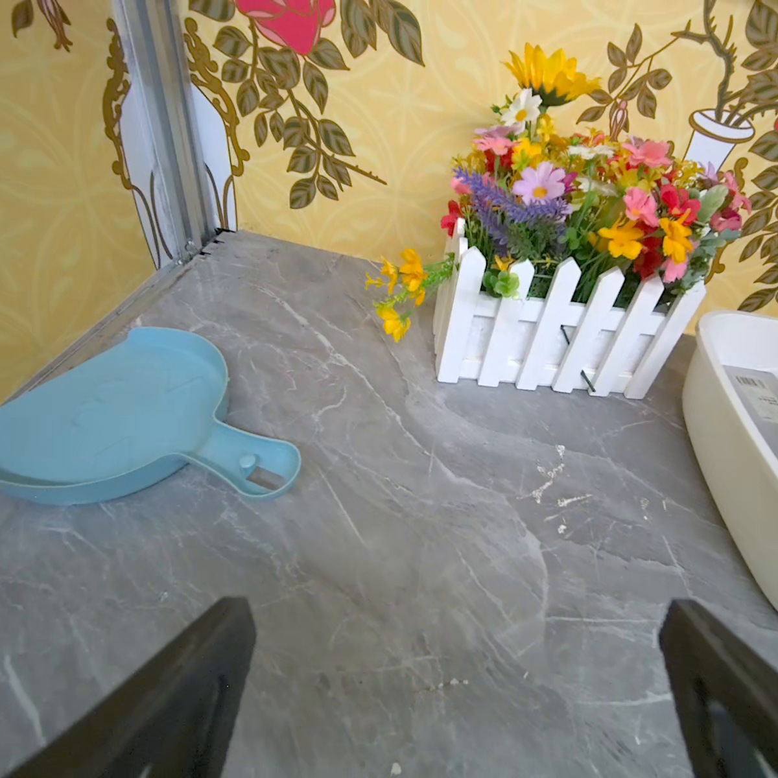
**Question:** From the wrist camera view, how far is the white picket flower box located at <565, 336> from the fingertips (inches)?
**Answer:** 11.9

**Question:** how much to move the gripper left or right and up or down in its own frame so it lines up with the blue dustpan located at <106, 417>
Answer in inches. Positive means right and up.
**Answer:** [-9.1, -2.6]

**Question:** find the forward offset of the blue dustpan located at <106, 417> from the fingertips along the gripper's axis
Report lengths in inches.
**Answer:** 7.4

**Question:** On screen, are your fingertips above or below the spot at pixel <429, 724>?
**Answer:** above

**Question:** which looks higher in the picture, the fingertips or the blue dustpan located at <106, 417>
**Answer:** the blue dustpan located at <106, 417>

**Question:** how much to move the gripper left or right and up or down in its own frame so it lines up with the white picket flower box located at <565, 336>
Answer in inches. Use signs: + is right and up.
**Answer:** [3.9, -2.0]

